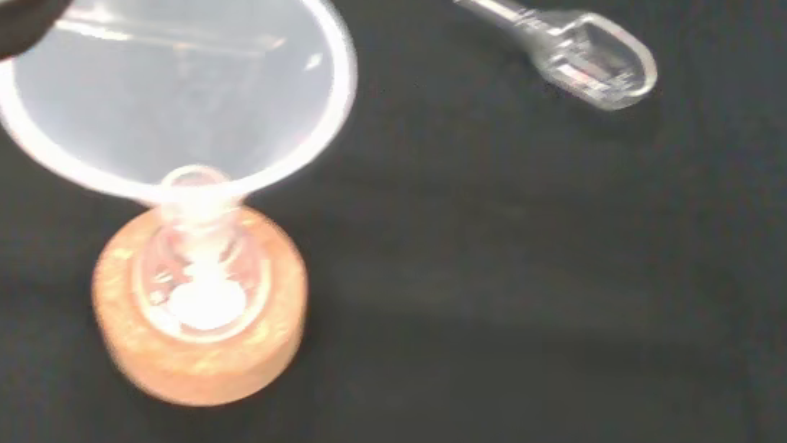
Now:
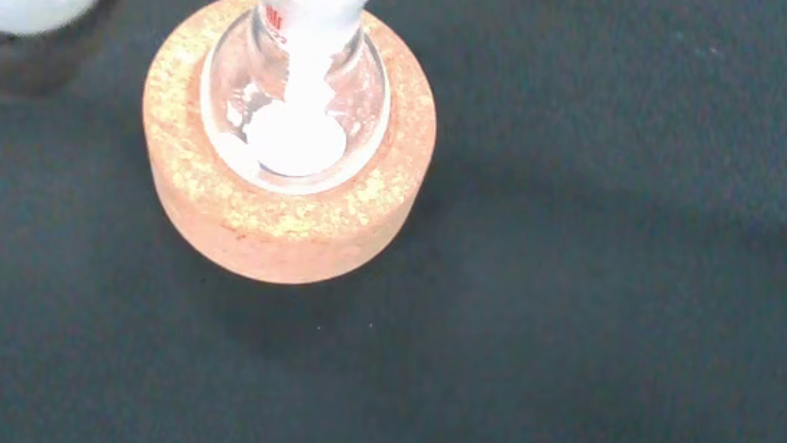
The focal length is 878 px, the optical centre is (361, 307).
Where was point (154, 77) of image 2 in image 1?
[100, 271]
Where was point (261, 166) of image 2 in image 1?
[181, 325]
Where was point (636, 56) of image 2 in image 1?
[461, 216]
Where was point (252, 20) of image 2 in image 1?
[164, 234]
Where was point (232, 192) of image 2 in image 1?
[162, 345]
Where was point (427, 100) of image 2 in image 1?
[298, 269]
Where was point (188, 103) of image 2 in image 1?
[125, 287]
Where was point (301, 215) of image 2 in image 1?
[212, 357]
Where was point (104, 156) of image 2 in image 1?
[70, 325]
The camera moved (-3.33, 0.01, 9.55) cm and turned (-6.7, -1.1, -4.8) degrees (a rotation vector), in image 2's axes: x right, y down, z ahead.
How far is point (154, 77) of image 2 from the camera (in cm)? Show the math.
In image 1: (100, 271)
Lens distortion: small
Without the rotation = (100, 271) rotated by (6.7, 1.1, 4.8) degrees = (123, 146)
Shift in y = 146 - 77 = 69 px
Pixels from centre = 146 - 307 = -161 px
Depth = (focal length × move down - pixels from centre × move ahead) / shift = (878 × 0.01 - (-161) × 9.55) / 69 = (8.78 - (-1537.55)) / 69 = 1546.33 / 69 = 22.4 cm
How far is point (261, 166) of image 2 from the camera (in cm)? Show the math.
In image 1: (181, 325)
Lens distortion: small
Without the rotation = (181, 325) rotated by (6.7, 1.1, 4.8) degrees = (201, 208)
Shift in x = 201 - 261 = -60 px
Pixels from centre = 201 - 361 = -160 px
Depth = (focal length × move right - pixels from centre × move ahead) / shift = (878 × (-3.33) - (-160) × 9.55) / (-60) = (-2923.74 - (-1528)) / (-60) = -1395.74 / (-60) = 23.3 cm
